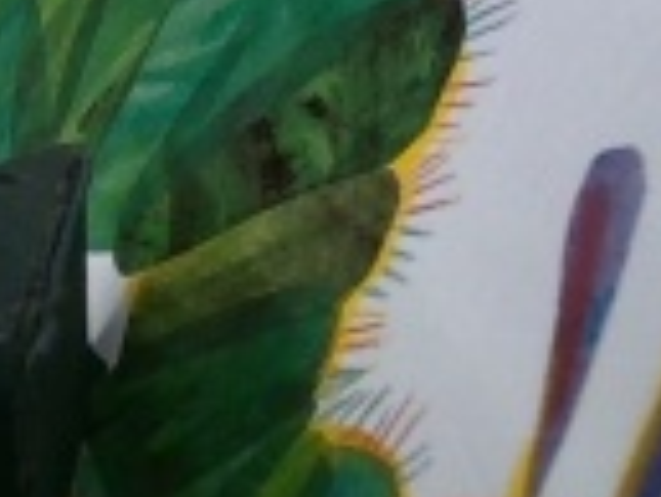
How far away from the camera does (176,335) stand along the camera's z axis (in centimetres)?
12.6

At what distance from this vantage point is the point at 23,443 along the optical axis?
0.072 meters

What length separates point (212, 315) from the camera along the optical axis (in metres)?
0.127

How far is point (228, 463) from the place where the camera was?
11.8 cm

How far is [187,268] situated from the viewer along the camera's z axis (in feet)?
0.431

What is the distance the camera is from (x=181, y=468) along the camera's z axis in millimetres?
119
